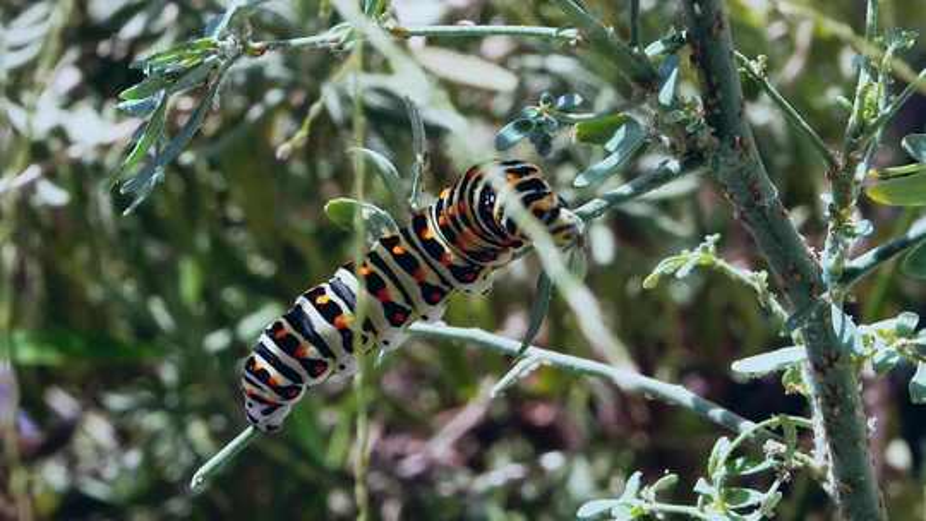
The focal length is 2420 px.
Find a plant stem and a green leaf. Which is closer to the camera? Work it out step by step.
Plant stem: pixel (535, 353), depth ≈ 26.6 cm
Green leaf: pixel (167, 155), depth ≈ 23.6 cm
Compare the depths: 23.6 < 26.6
Answer: green leaf
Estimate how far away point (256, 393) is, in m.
0.257
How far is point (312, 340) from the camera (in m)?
0.251
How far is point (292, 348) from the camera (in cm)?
25.3
